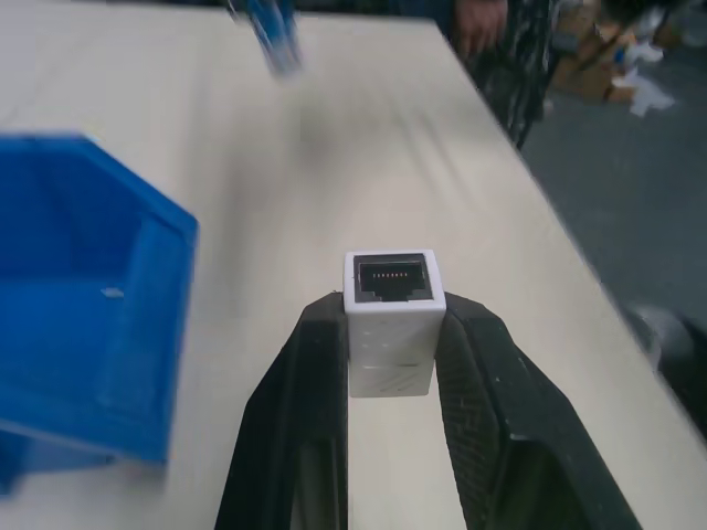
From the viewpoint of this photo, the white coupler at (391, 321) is 86 millimetres away.
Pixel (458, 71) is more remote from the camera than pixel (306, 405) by 424 millimetres.
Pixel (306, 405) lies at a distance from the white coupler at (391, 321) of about 29 millimetres.
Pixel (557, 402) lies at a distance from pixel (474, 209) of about 263 millimetres.
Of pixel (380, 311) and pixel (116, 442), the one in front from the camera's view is pixel (380, 311).
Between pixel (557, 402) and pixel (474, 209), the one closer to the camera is pixel (557, 402).
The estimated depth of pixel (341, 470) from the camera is 61 millimetres.
